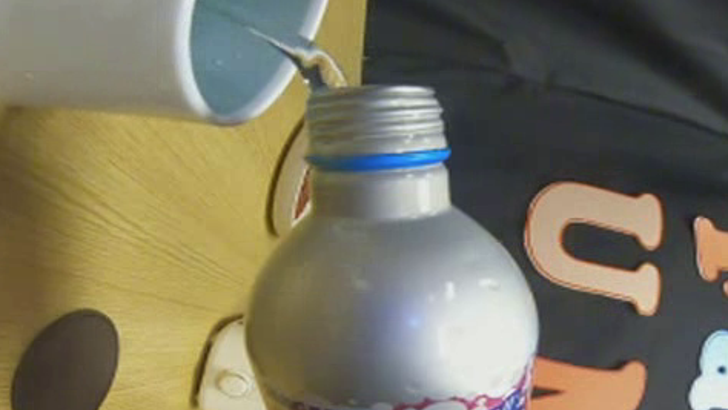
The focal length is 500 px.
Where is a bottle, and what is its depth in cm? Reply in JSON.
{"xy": [395, 327], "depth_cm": 8.9}
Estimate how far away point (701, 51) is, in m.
0.724
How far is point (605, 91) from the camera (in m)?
0.875
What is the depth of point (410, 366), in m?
0.089
